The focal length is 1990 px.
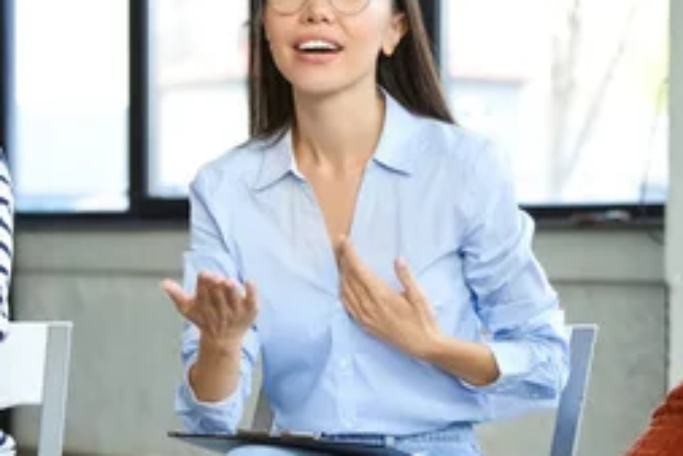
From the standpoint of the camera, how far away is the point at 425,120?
2.68 metres

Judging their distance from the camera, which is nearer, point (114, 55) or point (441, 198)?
point (441, 198)

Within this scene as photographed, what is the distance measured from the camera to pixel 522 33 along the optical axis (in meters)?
6.32

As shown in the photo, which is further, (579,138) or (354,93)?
(579,138)

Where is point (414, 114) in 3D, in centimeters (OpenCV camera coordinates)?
(10, -15, 271)

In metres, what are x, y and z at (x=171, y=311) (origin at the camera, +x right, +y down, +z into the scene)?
(-0.64, 0.32, 7.53)

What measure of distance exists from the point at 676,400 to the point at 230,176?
820mm

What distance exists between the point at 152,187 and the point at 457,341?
541 centimetres

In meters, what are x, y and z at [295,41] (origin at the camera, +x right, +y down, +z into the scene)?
(-0.06, -0.24, 2.60)

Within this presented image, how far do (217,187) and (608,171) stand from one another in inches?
140

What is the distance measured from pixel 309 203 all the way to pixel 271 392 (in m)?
0.25

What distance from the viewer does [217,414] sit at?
98.2 inches

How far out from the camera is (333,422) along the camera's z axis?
2514mm

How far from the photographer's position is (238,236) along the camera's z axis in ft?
8.58

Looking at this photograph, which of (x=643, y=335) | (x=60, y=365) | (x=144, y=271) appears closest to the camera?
(x=60, y=365)

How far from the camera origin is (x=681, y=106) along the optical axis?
5351 millimetres

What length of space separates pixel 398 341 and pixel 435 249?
0.20m

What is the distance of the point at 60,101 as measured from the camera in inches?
325

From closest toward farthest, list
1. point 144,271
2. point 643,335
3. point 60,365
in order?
point 60,365 < point 643,335 < point 144,271

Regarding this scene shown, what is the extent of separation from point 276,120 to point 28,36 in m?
5.78

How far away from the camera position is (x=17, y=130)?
8.42m

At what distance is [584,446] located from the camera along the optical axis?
577cm

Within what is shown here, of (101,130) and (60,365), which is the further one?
(101,130)
